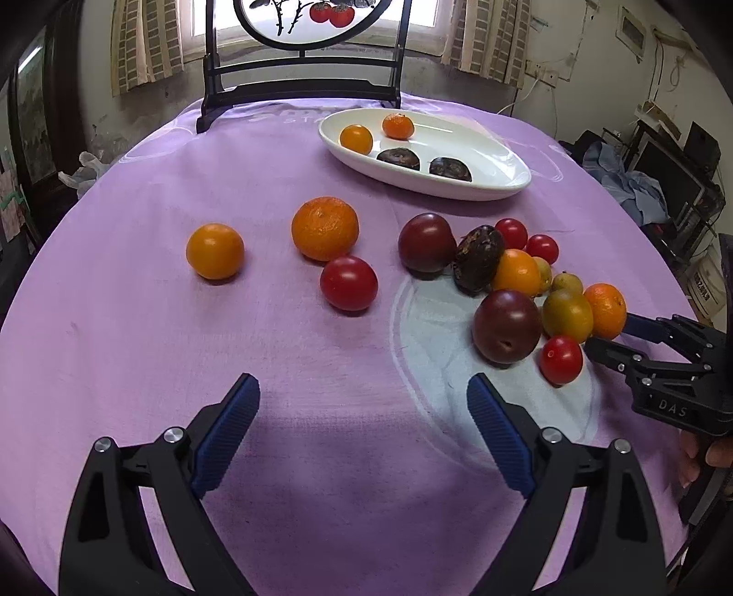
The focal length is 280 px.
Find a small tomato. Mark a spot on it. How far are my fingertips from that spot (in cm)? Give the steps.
Where the fingertips would meet: pixel (361, 375), depth ≈ 13.1 cm
Small tomato: pixel (349, 283), depth ≈ 15.0 cm
Ahead = object depth − fingertip depth = 15.0 − 13.1 = 1.9 cm
Right of the fingertips ≈ -0.6 cm
Down from the fingertips ≈ -4.5 cm
Straight-line distance = √(ahead² + right² + down²) = √(1.9² + (-0.6)² + (-4.5)²) = 4.9 cm
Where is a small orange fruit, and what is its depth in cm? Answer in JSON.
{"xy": [214, 251], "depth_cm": 14.9}
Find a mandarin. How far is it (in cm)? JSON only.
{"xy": [325, 228], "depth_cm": 16.8}
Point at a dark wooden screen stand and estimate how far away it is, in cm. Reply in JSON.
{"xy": [303, 87], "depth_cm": 39.3}
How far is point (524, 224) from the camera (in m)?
0.248
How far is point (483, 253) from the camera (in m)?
0.158
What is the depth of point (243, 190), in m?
0.233
